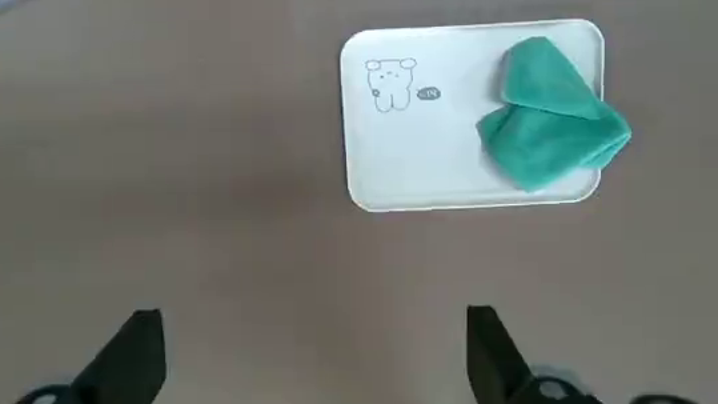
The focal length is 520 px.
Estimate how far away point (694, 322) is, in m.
0.66
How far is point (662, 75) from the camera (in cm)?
60.3
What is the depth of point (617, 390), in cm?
67.7
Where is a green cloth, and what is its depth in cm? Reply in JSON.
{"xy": [554, 128], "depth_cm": 57.8}
